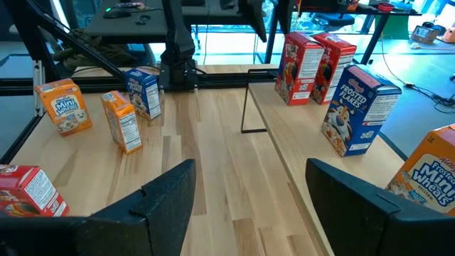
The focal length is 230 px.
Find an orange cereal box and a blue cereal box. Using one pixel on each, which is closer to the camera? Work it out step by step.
Orange cereal box: at (60, 95), depth ≈ 51.1 cm
Blue cereal box: at (367, 93), depth ≈ 30.4 cm
Comparison: 30.4 < 51.1
Closer to the camera: blue cereal box
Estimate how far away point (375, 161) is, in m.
0.364
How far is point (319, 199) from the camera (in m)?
0.091
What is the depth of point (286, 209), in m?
0.454
